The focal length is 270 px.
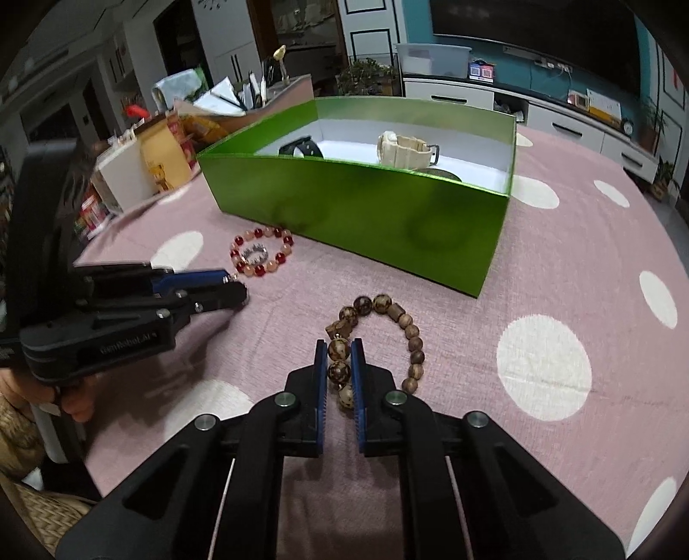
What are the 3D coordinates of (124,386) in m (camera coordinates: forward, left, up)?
(0.141, 0.167, -0.082)

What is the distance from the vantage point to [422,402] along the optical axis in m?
0.074

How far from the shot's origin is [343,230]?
180 millimetres

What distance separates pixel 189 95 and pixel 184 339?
0.664 metres

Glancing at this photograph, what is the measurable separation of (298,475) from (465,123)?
0.344m

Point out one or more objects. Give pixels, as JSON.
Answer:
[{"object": "brown wooden bead bracelet", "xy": [409, 332]}]

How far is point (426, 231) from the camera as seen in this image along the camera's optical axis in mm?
139

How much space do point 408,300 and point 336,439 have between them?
92 millimetres

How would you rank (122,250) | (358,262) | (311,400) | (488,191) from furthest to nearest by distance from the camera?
(122,250)
(358,262)
(488,191)
(311,400)

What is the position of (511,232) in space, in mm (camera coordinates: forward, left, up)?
(186, -143, 39)

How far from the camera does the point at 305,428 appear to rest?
68mm

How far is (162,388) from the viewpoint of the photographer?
140 millimetres

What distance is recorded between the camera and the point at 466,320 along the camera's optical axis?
144 mm

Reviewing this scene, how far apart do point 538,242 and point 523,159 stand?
0.191 meters

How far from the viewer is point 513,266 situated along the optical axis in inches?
6.44

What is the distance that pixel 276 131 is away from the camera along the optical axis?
0.294 m

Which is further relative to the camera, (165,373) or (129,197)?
(129,197)

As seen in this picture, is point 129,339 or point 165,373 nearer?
point 129,339
